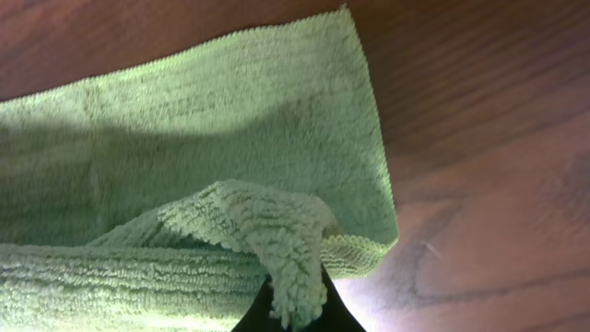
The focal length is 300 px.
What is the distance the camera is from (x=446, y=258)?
14.4 cm

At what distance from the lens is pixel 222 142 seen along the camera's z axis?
0.151m

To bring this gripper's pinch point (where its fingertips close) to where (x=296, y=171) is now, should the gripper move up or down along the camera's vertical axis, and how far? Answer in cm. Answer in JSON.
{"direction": "up", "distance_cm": 3.2}

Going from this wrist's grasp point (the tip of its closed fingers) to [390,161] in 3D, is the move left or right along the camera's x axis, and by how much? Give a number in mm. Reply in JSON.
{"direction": "right", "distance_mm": 48}

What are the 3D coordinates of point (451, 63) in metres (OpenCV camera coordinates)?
(0.073, -0.046, 0.136)

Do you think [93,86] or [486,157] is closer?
[486,157]

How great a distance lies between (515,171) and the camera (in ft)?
0.445

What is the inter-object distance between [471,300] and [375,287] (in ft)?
0.150

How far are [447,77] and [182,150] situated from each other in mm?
134

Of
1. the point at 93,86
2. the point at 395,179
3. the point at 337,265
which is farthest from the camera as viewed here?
the point at 93,86

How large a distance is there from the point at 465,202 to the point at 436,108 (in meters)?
0.046

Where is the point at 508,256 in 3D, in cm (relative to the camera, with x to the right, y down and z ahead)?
(10.2, 4.3, 14.0)

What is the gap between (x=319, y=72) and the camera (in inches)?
5.51

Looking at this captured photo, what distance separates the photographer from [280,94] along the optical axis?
0.470 ft

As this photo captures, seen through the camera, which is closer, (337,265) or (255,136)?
(337,265)

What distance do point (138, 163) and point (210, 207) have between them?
7.6 centimetres

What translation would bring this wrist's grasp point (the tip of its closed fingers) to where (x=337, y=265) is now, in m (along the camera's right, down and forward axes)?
(0.019, 0.006, 0.027)

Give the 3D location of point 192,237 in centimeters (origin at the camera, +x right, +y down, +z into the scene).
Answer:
(-3.8, 2.8, 11.4)

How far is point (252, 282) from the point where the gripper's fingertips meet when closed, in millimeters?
16

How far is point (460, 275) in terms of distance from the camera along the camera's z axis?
0.472ft

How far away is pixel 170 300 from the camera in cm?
11.0

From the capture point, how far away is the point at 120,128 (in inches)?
6.33

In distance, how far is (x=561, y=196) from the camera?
0.134 metres

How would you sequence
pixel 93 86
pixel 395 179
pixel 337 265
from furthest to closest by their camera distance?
pixel 93 86, pixel 395 179, pixel 337 265

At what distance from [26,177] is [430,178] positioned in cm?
22.5

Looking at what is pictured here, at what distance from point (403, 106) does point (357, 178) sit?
0.133 ft

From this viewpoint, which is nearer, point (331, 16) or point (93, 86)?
point (331, 16)
